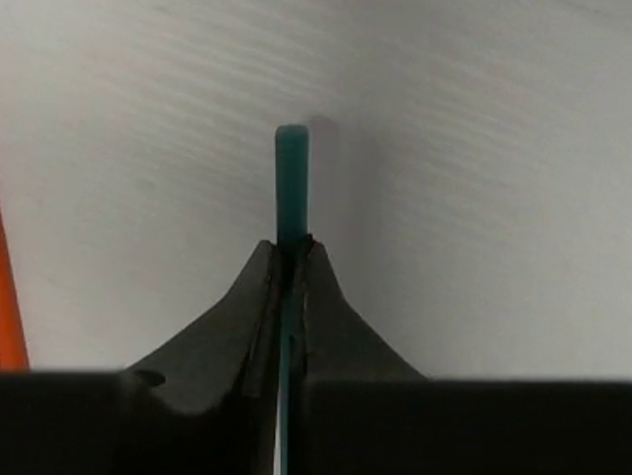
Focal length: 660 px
Work out how far point [612, 36] is from the thin teal chopstick at pixel [291, 164]. Use cm. 7.6 centimeters
How far away from the viewer does point [612, 354] sit (cm)? 17.7 centimeters
Point [560, 235] — depth (cm)? 16.2 centimeters
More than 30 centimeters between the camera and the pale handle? Not in view
